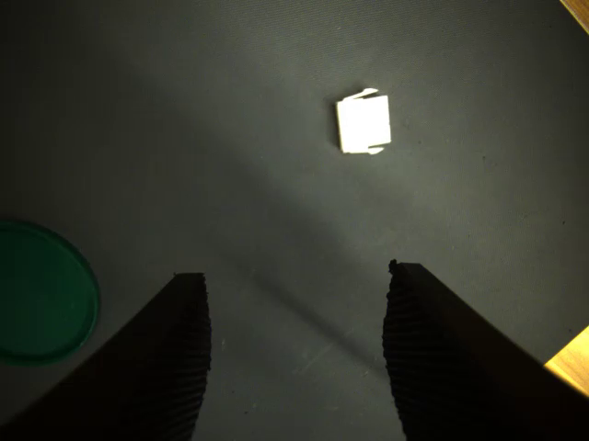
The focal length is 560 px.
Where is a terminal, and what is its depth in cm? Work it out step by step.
Position in the image: (363, 124)
Endpoints: (361, 91), (366, 154)
Apparent size = sqrt((366 - 361)**2 + (154 - 91)**2) = 63 px
True size ~ 2.9 cm
Distance = focal length * true size / apparent size = 560 * 2.9 / 63 = 25.8 cm
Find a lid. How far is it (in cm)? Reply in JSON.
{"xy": [37, 294], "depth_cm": 27.1}
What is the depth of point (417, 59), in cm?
25.3
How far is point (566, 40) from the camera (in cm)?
25.6
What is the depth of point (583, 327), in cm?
30.3
